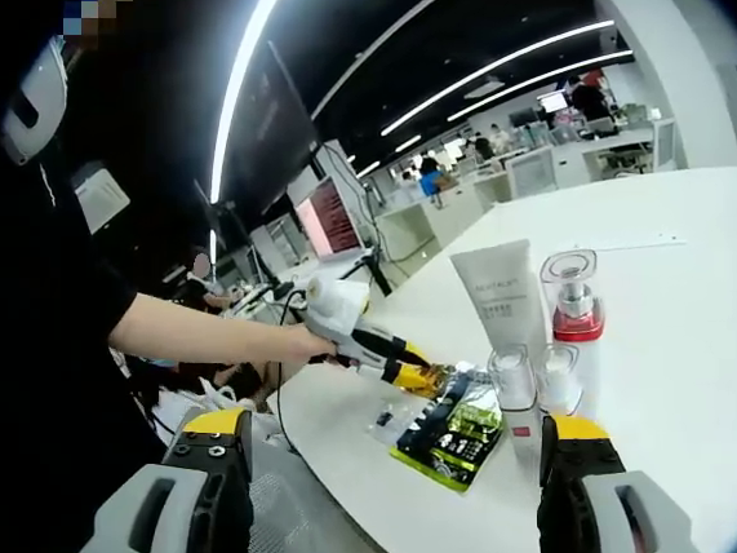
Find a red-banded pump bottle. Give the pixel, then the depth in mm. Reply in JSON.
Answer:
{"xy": [571, 304], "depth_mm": 134}

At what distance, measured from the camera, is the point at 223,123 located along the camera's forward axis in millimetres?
2222

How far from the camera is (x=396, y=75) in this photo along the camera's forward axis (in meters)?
3.30

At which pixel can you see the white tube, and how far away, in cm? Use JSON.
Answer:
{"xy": [500, 310], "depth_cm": 17.8}

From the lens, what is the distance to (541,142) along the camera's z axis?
145.82 inches

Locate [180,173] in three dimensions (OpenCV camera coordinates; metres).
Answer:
(-2.575, -1.415, 2.858)

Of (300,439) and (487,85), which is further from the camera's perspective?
(487,85)

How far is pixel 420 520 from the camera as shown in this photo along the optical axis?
6.72 inches

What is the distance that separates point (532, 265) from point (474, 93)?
19.570 ft

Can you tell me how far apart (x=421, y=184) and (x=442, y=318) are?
9.486 feet

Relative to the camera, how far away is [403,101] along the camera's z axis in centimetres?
428.5

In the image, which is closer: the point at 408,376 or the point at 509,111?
the point at 408,376

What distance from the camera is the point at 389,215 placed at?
383.4 centimetres

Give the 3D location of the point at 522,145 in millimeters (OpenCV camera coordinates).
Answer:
(2766, -2468, 4015)

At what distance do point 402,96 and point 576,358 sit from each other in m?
5.14

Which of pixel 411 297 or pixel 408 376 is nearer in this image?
pixel 408 376

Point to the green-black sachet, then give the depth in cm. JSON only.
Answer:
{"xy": [448, 433], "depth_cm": 25.3}

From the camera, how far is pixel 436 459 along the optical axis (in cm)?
23.1

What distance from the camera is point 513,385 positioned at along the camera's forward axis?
151 mm

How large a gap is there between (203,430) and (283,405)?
0.48 meters
